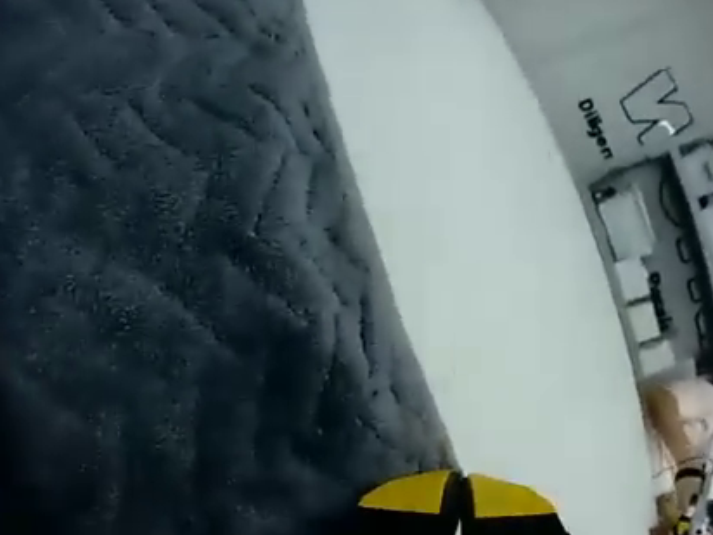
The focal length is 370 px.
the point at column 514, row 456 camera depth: 0.151 metres.
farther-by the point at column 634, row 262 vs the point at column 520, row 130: 1.211 metres.
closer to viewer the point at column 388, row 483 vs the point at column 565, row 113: The point at column 388, row 483.
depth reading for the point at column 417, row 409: 0.110 metres.
